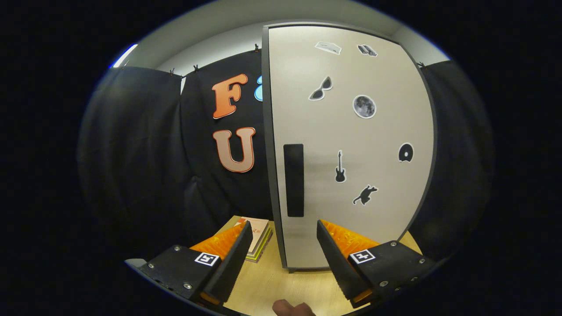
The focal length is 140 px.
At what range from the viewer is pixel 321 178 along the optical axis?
23.8cm

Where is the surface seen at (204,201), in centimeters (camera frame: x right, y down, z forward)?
(-56.8, 30.3, 87.4)

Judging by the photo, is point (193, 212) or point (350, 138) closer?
point (350, 138)

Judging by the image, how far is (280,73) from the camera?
203 mm

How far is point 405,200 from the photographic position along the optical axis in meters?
0.219

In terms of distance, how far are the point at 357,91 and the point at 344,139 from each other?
0.332 ft

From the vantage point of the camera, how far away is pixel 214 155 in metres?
0.832

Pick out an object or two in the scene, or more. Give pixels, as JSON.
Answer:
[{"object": "pale wood-grain table", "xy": [281, 281]}]

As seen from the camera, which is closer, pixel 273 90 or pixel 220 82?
pixel 273 90

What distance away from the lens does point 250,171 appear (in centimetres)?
79.9

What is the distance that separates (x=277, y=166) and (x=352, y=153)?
0.428ft

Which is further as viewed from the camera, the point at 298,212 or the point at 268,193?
the point at 268,193

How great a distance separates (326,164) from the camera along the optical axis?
230 mm

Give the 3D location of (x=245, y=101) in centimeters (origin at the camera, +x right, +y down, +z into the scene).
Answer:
(-21.7, -39.7, 71.1)

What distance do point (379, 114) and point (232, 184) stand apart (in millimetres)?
861

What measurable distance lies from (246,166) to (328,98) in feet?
2.199

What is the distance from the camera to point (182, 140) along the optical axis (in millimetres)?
804

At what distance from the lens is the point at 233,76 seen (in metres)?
0.701
